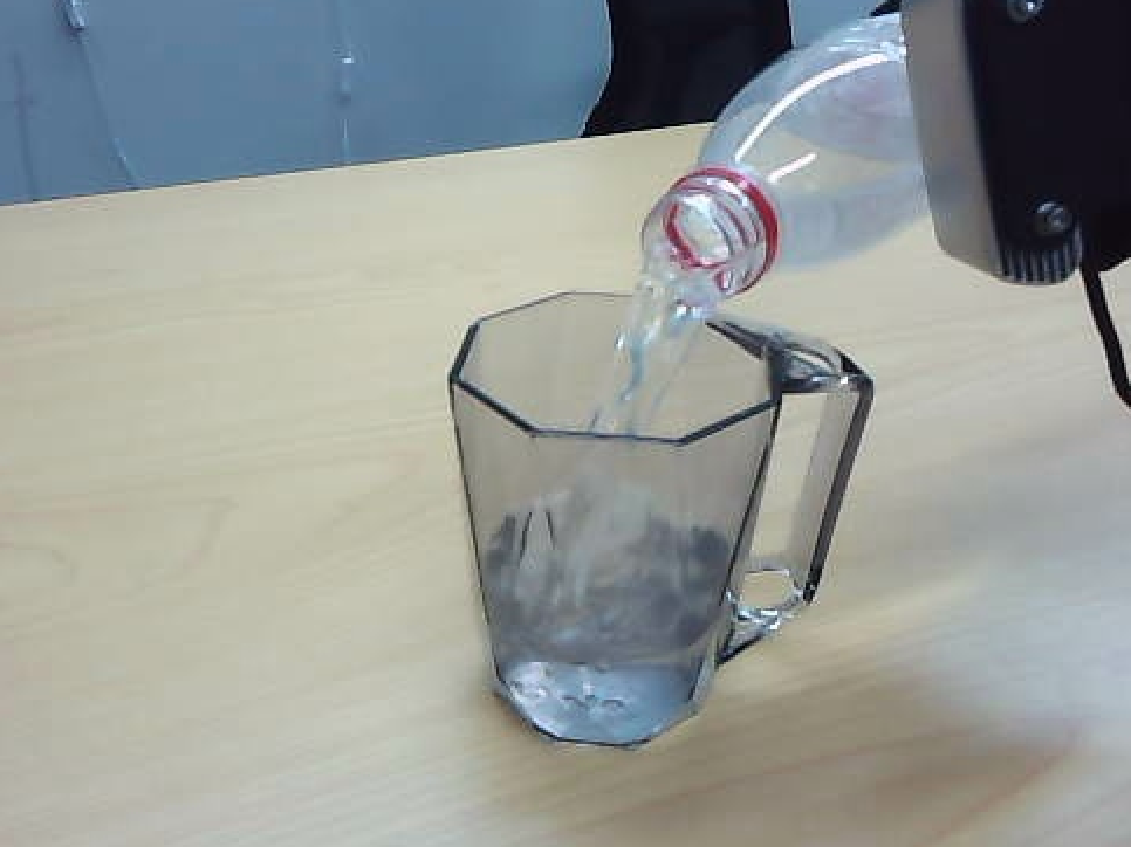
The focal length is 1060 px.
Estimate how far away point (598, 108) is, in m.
1.74
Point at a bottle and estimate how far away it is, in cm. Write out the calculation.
Position in the image: (811, 164)
Opposite edges: (644, 241), (910, 108)
Size in the image = √((910 - 644)² + (241 - 108)²) = 297 px
Physical size ≈ 7.1 cm
Depth = focal length × physical size / size in the image = 1060 × 7.1 / 297 = 25.3 cm
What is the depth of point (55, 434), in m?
0.42
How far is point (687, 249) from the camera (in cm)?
26.8
